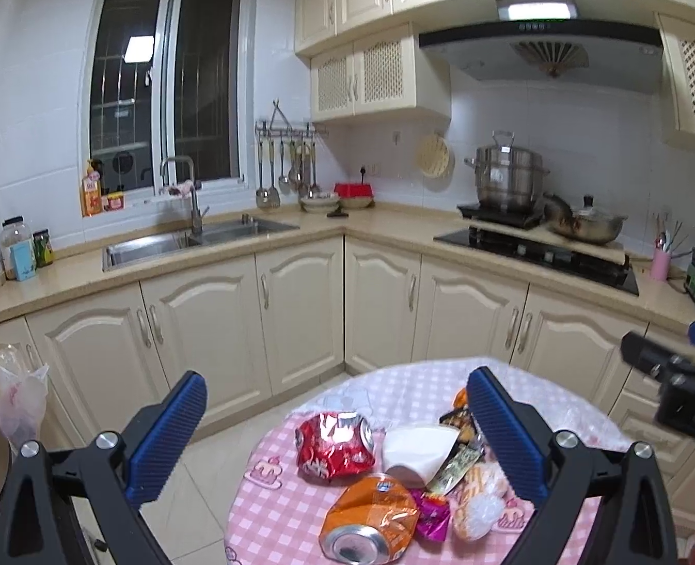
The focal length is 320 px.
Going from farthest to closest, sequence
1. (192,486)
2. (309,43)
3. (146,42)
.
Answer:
(309,43) > (146,42) > (192,486)

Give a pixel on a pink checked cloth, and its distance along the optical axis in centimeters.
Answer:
(281, 530), 26.2 centimeters

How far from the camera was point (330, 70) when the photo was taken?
1519mm

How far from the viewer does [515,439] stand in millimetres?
74

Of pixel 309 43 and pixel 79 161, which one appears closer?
pixel 79 161

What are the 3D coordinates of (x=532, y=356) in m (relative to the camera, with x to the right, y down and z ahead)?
(0.588, 0.231, 0.867)

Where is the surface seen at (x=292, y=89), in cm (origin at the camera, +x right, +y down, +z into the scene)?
(-31.2, -113.0, 159.8)

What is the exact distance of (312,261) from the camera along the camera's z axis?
51.51 inches

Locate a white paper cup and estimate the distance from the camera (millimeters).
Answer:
[415,453], 329 millimeters

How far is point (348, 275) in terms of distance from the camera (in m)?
1.427

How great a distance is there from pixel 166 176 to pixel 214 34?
34.05 inches

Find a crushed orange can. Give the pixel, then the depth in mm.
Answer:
[368,520], 252 mm

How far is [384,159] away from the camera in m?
1.811

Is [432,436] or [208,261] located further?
[208,261]

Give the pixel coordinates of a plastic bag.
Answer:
(6, 392)

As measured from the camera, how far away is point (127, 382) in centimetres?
87.0

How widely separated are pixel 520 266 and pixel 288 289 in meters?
0.862

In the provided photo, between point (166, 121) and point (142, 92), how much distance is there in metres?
0.222

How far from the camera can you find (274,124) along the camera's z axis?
1.597 meters

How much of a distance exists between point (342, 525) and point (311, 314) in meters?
1.151

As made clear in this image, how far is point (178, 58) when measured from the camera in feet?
3.848

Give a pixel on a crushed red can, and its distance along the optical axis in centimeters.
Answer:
[335,445], 35.4 centimeters
